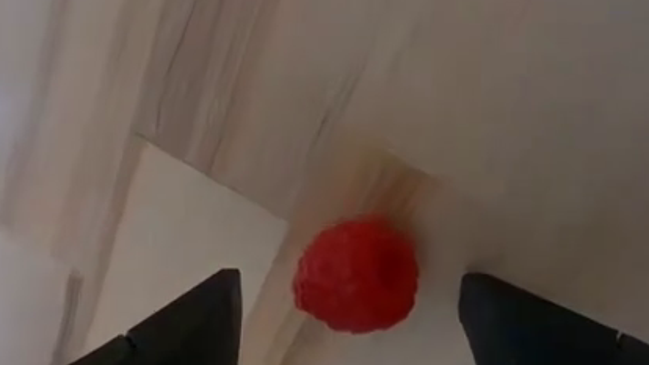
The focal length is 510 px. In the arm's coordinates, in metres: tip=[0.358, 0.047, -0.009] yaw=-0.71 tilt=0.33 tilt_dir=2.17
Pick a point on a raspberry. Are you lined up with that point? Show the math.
Raspberry: at (355, 274)
Going straight down, the gripper lands at: (356, 298)
Error right in the picture ≈ 0.002 m
Error up in the picture ≈ 0.010 m
Picture right, in the arm's axes = (cos(yaw), sin(yaw)) = (cos(-0.71), sin(-0.71)) = (0.758, -0.652)
Picture up, in the arm's axes = (-sin(yaw), cos(yaw)) = (0.652, 0.758)
Move = error right × picture right + error up × picture up = 0.002 × (0.758, -0.652) + 0.010 × (0.652, 0.758) = (0.008, 0.006) m
Target = tip + move = (0.358, 0.047) + (0.008, 0.006) = (0.366, 0.053) m
Distance to move = √(0.008² + 0.006²) = 0.010 m
Lined up (within 0.02 m)? 0.010 < 0.02, so yes
